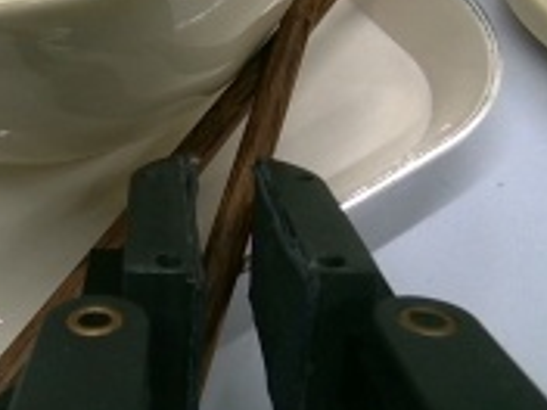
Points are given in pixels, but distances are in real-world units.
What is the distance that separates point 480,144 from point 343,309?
8.9 centimetres

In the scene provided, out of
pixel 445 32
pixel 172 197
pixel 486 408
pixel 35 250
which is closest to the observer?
pixel 486 408

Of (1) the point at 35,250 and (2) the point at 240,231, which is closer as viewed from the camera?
(2) the point at 240,231

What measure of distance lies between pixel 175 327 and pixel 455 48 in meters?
0.101

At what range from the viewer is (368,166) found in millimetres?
144

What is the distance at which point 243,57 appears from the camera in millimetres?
104

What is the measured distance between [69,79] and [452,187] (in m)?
0.087

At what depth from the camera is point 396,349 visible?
0.221 ft

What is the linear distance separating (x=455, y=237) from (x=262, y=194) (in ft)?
0.200

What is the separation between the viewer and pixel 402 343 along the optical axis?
68mm

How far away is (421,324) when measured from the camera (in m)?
0.072

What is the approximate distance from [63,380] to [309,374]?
0.094 feet

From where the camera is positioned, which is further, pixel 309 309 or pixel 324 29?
pixel 324 29

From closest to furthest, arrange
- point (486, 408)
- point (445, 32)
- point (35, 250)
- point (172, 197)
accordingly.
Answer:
point (486, 408) → point (172, 197) → point (35, 250) → point (445, 32)

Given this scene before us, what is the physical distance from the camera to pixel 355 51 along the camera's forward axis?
0.524 feet

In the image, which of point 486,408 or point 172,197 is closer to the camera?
point 486,408

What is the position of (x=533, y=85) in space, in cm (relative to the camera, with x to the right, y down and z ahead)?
(5.7, -2.7, 16.2)

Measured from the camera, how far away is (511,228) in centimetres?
14.2

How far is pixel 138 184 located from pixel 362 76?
7.9 centimetres

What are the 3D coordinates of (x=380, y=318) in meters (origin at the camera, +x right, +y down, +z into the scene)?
(0.010, 0.011, 0.072)

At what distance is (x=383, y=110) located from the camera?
0.499 ft

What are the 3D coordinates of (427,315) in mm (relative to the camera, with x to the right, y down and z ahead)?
(15, 11, 73)

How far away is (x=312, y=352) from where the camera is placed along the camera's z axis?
7.6 centimetres
